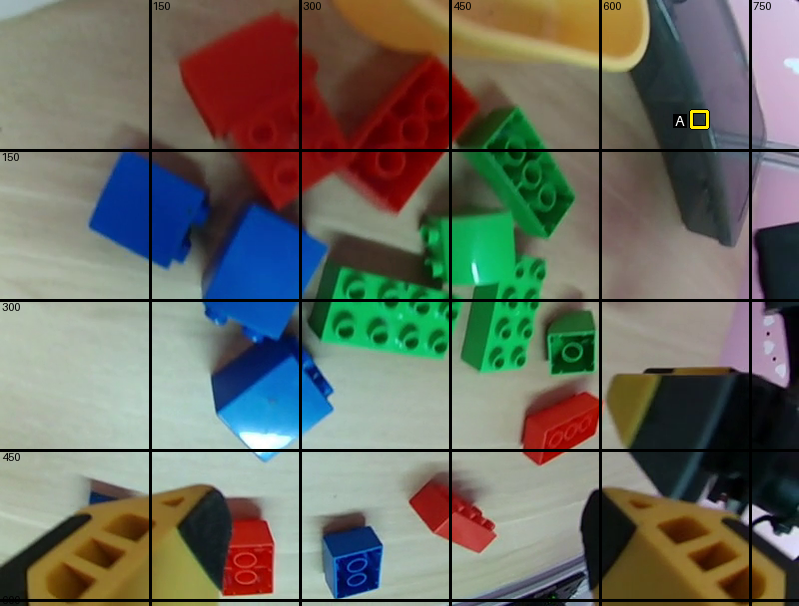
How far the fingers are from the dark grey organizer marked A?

~300 mm

